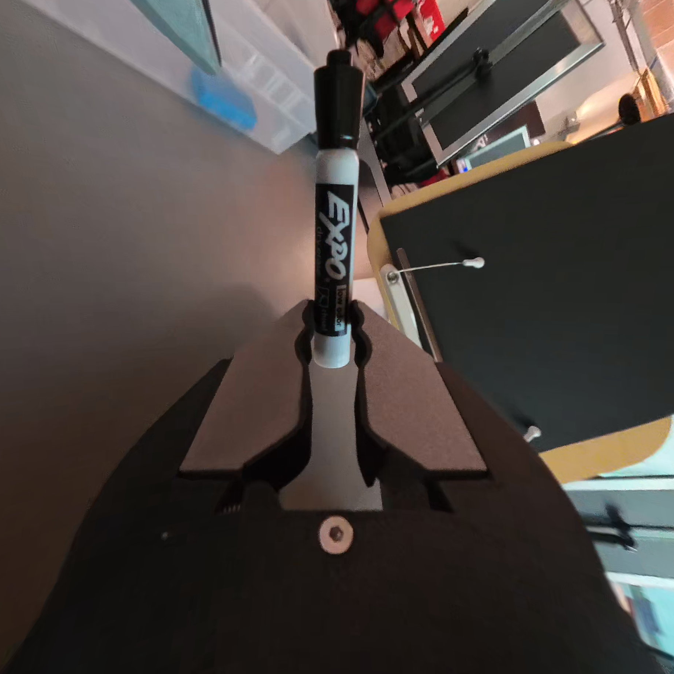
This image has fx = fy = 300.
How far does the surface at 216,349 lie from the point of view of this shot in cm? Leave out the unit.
22.0
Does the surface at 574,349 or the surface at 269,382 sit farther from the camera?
surface at 574,349
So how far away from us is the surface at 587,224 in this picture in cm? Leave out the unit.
30.0
